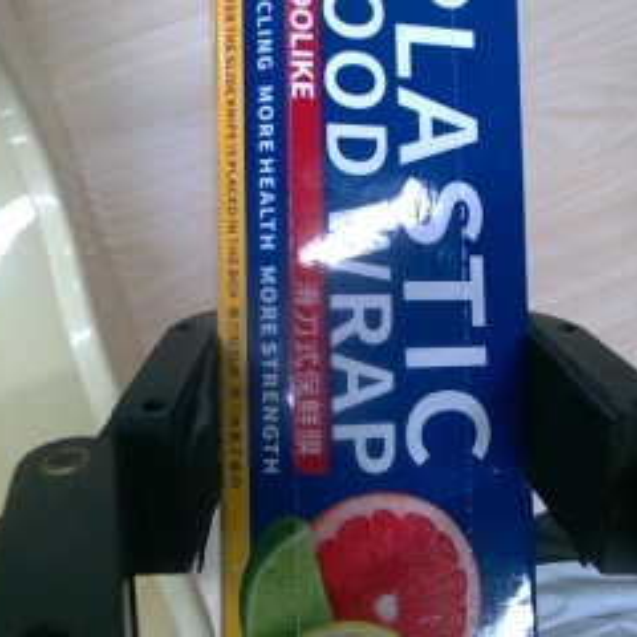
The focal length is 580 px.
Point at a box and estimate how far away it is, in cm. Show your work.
Position in the image: (372, 303)
Edge pixels: (218, 320), (526, 315)
Apparent span = sqrt((526 - 218)**2 + (320 - 315)**2) = 308 px
Real span ~ 5.1 cm
Distance = focal length * real span / apparent span = 580 * 5.1 / 308 = 9.6 cm
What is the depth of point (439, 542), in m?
0.088
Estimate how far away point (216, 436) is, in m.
0.086
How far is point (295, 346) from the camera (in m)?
0.090
